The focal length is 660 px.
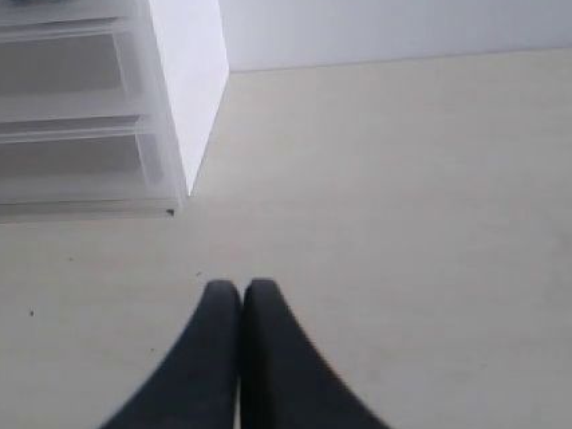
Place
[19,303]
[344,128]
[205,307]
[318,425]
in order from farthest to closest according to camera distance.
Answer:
[344,128] > [19,303] > [205,307] > [318,425]

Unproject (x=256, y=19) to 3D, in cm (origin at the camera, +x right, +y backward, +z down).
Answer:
(-2.9, -64.9, -19.6)

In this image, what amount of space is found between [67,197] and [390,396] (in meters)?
0.295

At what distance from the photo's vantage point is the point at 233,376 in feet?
0.299

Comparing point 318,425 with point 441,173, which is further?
point 441,173

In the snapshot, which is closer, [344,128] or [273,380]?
[273,380]

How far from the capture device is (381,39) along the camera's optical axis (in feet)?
2.156

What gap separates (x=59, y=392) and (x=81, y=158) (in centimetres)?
18.9

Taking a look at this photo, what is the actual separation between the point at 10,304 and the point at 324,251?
0.675 ft

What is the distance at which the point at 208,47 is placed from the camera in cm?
58.6

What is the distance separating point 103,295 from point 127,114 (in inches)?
5.02

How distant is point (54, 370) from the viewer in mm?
377

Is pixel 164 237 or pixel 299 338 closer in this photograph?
pixel 299 338

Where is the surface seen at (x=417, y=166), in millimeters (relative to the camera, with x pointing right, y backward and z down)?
(100, -508, -37)

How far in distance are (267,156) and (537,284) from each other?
0.235 metres

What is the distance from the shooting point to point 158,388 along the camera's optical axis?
81mm

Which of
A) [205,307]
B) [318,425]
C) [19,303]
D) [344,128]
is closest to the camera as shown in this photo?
[318,425]

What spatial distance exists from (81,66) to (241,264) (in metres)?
0.177

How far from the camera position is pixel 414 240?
43.8 centimetres

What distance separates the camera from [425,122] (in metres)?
0.564

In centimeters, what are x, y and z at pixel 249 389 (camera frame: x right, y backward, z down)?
(-0.5, -9.2, 2.3)

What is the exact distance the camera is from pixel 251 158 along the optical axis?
1.783ft

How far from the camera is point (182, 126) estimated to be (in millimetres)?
488
